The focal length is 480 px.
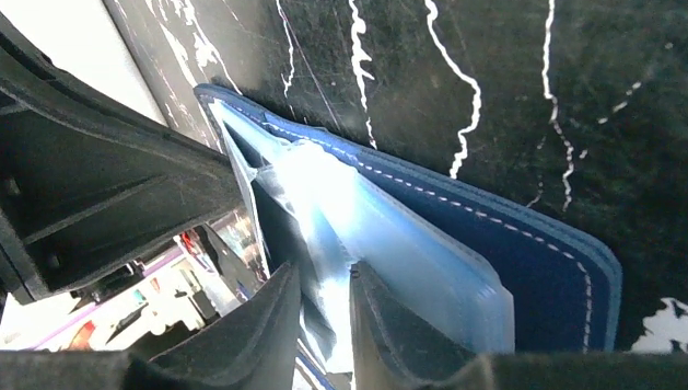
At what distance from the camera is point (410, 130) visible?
93 millimetres

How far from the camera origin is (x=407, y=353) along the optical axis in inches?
3.01

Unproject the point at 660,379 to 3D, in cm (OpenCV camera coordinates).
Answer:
(2.2, 1.3, 3.3)

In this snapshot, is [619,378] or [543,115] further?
[543,115]

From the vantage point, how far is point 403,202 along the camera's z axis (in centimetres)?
10.4

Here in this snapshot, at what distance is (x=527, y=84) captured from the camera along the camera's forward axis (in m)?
0.065

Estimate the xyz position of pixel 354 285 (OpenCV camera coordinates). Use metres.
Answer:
(0.003, 0.023, 0.119)

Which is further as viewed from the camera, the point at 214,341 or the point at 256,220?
the point at 256,220

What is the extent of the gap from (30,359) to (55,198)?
14.0cm

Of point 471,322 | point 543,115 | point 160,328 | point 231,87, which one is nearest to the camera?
point 543,115

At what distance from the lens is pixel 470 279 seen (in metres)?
0.092

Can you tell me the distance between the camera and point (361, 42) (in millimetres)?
89

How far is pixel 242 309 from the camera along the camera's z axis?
0.327 feet

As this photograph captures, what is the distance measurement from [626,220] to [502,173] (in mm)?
20

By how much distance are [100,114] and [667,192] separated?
0.149m

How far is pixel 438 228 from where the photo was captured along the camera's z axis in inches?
3.87

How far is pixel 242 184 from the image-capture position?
167 millimetres

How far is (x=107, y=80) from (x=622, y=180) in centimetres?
27.6

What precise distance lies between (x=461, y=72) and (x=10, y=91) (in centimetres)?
11.8

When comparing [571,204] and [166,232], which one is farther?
[166,232]

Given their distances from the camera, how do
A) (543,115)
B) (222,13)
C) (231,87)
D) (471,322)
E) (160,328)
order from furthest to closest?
(160,328) → (231,87) → (222,13) → (471,322) → (543,115)

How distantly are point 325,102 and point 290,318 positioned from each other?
0.051 metres

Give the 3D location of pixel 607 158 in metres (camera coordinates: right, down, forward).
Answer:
(0.034, -0.005, 0.061)
